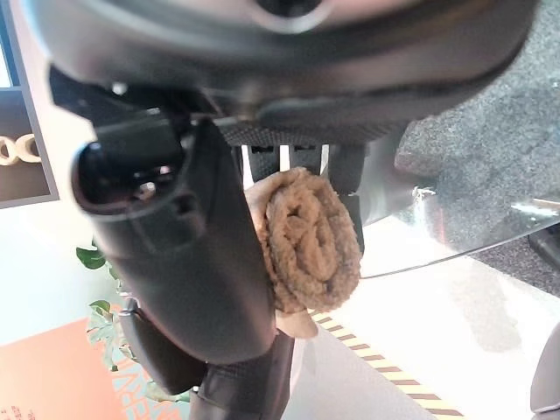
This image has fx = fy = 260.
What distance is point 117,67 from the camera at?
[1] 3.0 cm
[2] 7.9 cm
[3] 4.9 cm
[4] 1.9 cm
[3] 4.9 cm
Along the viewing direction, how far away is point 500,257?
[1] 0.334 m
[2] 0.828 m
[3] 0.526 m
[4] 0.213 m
[3] 0.526 m
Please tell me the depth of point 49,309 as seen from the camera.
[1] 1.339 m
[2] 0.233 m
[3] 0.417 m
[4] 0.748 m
[1] 1.339 m
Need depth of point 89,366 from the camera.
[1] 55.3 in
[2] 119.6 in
[1] 55.3 in
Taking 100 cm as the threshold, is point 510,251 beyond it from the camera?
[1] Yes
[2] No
[2] No
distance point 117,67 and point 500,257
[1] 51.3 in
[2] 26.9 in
[2] 26.9 in
